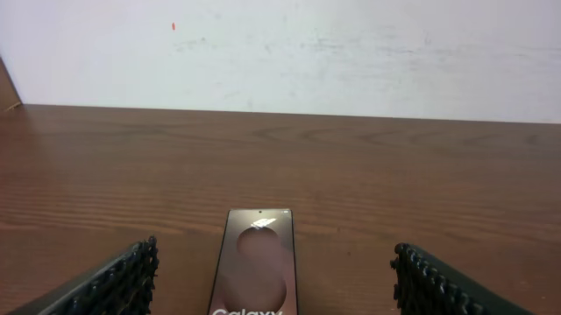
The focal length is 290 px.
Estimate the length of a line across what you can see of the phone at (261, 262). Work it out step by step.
Real span ~ 7.5 cm
Edges: (218, 262), (294, 262)
Span in the image = 294 - 218 = 76 px
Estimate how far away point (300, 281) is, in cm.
27.5
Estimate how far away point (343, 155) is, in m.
0.48
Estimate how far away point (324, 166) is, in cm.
44.5
